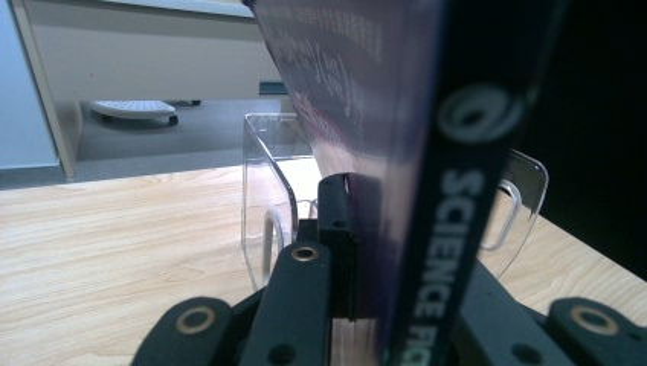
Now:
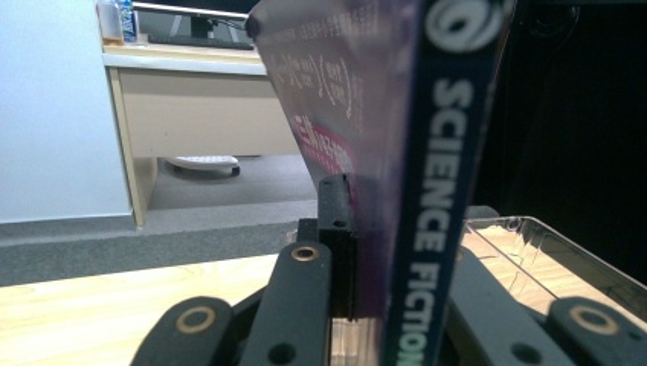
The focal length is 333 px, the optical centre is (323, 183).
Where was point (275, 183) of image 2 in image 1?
[216, 132]
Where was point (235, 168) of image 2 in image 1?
[173, 117]
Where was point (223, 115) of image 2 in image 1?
[156, 55]
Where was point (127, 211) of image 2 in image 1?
[53, 161]
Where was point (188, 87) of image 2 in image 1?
[113, 22]
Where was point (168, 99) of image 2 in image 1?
[90, 35]
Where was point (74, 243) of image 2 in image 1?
out of view
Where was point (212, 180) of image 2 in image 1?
[148, 130]
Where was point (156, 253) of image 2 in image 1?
hidden
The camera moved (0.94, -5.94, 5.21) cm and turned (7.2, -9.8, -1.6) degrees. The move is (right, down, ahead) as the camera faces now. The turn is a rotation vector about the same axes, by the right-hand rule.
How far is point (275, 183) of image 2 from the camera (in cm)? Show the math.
Match in image 1: (216, 132)
Lens distortion: small
Corrected for the turn = (216, 132) rotated by (-7.2, 9.8, 1.6) degrees = (278, 173)
Parallax in y = 173 - 183 = -10 px
Pixels from centre = 173 - 183 = -10 px
Depth = (focal length * move down - pixels from centre * move ahead) / parallax = (333 * (-5.94) - (-10) * 5.21) / (-10) = (-1978.02 - (-52.1)) / (-10) = -1925.92 / (-10) = 192.6 cm
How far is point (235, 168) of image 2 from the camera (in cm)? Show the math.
Match in image 1: (173, 117)
Lens distortion: small
Corrected for the turn = (173, 117) rotated by (-7.2, 9.8, 1.6) degrees = (240, 159)
Parallax in y = 159 - 168 = -9 px, too small to triangulate
Depth ~ 199.3 cm
